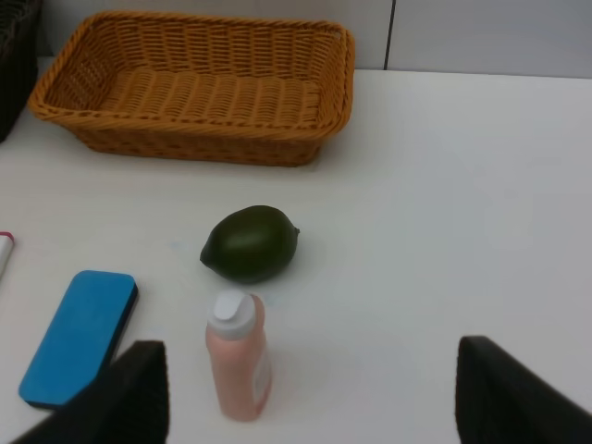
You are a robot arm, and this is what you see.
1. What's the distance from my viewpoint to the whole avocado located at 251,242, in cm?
~42.0cm
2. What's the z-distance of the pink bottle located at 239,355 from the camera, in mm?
~311mm
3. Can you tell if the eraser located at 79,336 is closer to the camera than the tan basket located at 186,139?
yep
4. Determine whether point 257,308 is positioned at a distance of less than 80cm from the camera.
yep
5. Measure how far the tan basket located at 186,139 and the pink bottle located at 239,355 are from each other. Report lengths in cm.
~24.8cm
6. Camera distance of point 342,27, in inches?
~21.8in
